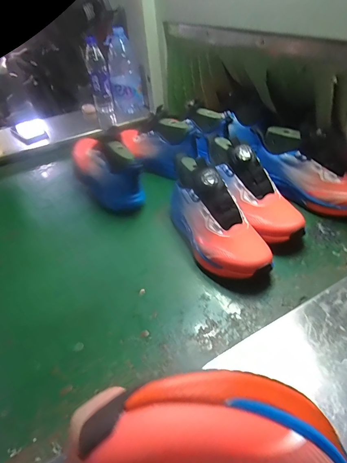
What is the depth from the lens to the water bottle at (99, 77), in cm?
105.2
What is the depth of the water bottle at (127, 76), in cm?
102.3
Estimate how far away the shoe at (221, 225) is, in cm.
52.2
